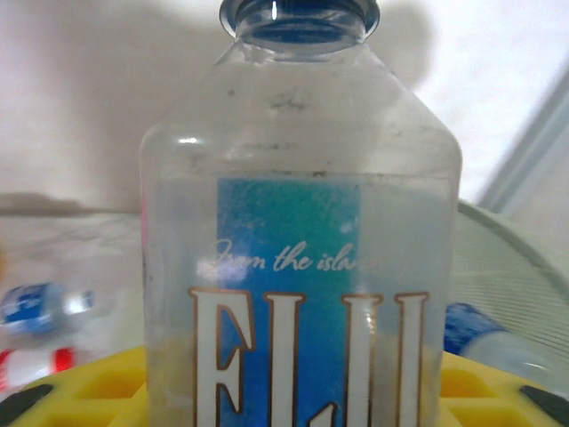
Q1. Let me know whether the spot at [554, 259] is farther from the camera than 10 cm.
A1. yes

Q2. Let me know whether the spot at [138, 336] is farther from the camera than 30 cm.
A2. yes

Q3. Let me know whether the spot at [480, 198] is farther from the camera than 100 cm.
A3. no

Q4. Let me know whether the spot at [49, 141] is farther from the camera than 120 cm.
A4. no

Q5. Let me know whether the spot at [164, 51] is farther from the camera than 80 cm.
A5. no

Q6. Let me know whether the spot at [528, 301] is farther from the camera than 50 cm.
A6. no

